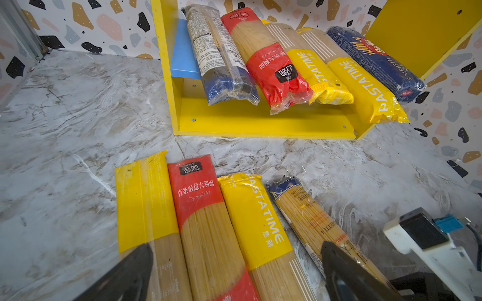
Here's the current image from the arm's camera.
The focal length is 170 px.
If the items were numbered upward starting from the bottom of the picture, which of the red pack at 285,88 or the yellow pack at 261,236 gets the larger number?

The red pack

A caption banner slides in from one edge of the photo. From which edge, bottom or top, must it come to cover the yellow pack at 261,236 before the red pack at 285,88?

Bottom

